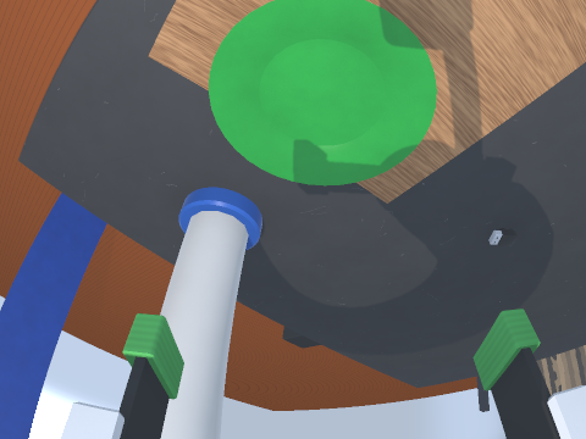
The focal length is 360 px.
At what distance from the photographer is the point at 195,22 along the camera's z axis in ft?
0.72

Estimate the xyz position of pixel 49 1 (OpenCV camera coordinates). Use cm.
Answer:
(-76.7, -68.1, 79.6)

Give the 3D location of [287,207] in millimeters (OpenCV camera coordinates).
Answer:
(-6, -12, 367)

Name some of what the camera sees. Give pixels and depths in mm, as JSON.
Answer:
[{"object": "plate", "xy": [322, 90], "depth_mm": 253}]

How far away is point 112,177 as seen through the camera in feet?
1.17

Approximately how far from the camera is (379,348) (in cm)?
66.5

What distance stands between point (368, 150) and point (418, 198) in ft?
0.28

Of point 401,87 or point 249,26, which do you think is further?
point 401,87

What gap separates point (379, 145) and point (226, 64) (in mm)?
135

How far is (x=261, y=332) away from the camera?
2.56 meters

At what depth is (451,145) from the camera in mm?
281

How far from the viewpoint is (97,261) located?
6.650 ft

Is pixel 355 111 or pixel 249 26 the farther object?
pixel 355 111

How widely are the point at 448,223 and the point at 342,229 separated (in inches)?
4.58

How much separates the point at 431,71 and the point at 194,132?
0.657 ft

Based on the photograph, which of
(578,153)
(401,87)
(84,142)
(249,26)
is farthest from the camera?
(84,142)

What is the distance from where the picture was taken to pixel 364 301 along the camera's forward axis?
512 mm

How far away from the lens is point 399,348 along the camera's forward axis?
0.66m
